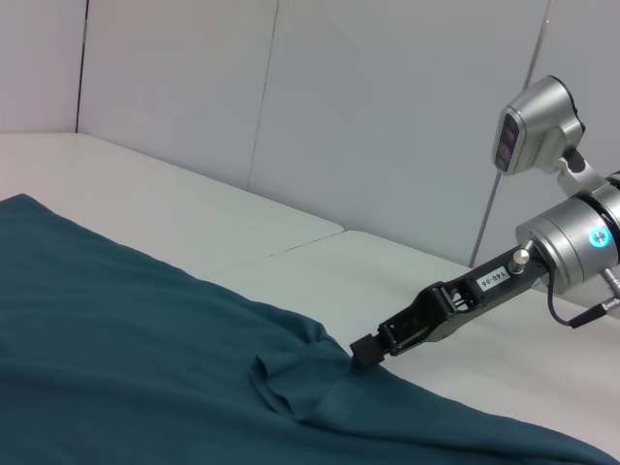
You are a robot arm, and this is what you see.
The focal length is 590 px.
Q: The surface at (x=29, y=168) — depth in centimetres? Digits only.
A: 83.3
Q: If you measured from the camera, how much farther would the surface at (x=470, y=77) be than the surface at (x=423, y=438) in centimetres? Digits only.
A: 38.8
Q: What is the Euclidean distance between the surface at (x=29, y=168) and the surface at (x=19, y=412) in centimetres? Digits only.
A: 57.4
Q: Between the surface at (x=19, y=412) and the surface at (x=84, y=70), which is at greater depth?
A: surface at (x=84, y=70)
